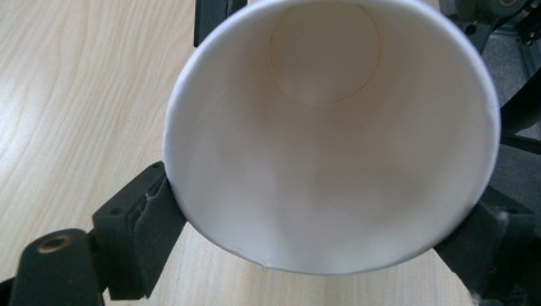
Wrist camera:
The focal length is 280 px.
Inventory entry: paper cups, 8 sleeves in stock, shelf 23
Give the 3D distance separating the open cup near 332,158 and the point at 268,195. Measure in inches.
Answer: Straight line: 1.1 in.
Need the closer of the point at 343,216 and the point at 521,21 to the camera.
Answer: Pretty sure it's the point at 343,216.
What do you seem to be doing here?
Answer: Gripping a cup
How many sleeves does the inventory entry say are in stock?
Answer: 8 sleeves
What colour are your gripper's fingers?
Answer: They are black.
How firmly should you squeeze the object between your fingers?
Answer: Squeeze it only lightly, as its thin wall could crumple.
